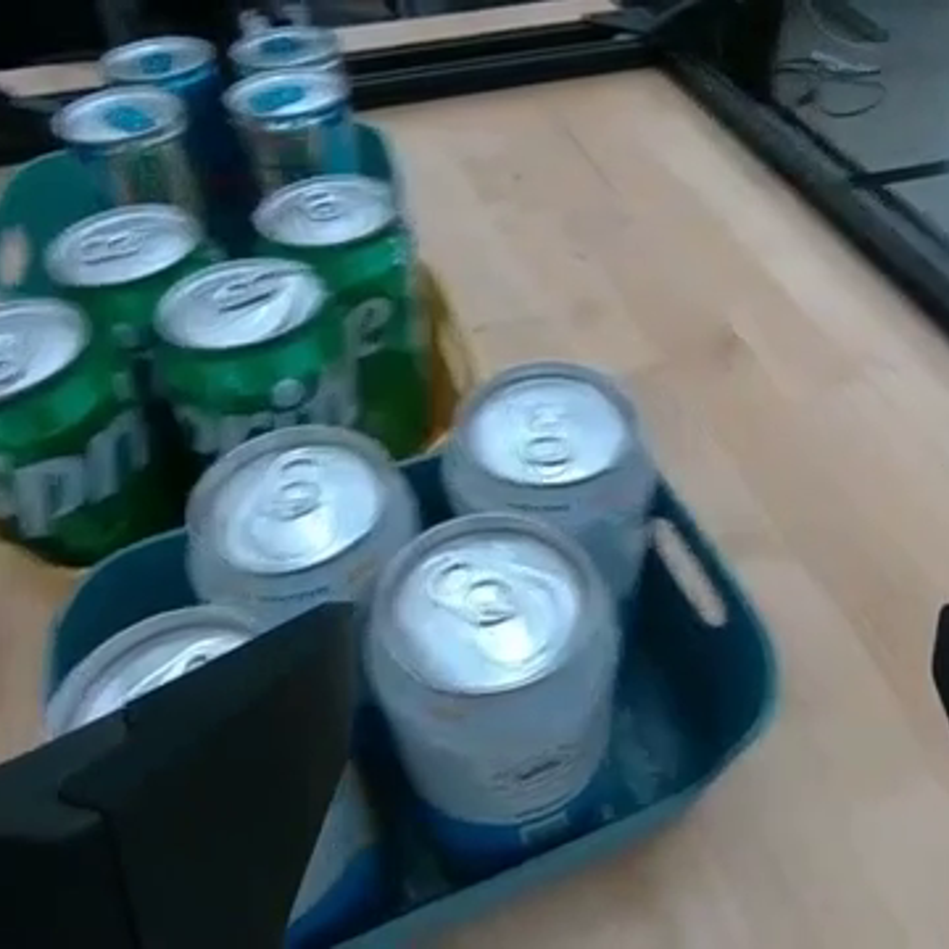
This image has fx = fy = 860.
> How close are the fingertips to the blue tray @ (697,689), distance-wise? Measure in centimeters. Round it.
21
> How close are the fingertips to the silver-and-blue can @ (286,104), distance-wise? Measure in centimeters. Round it.
35
> How close are the fingertips to the silver can @ (544,460), distance-wise? Measure in centimeters. Round it.
14
